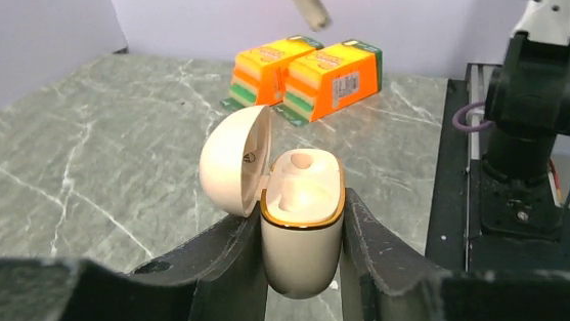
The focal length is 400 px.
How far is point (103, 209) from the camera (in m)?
0.444
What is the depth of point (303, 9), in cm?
11.1
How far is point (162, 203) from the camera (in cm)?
44.8
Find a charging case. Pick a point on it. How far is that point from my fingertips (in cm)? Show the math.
Where the fingertips would meet: pixel (308, 197), depth: about 14.9 cm
Charging case: pixel (301, 192), depth: about 11.4 cm
Forward = object depth - fingertip depth = 11.4 - 14.9 = -3.5 cm
Right of the fingertips: about -0.1 cm
Down from the fingertips: about -0.6 cm
Distance = sqrt(forward^2 + right^2 + down^2) = sqrt((-3.5)^2 + (-0.1)^2 + (-0.6)^2) = 3.6 cm
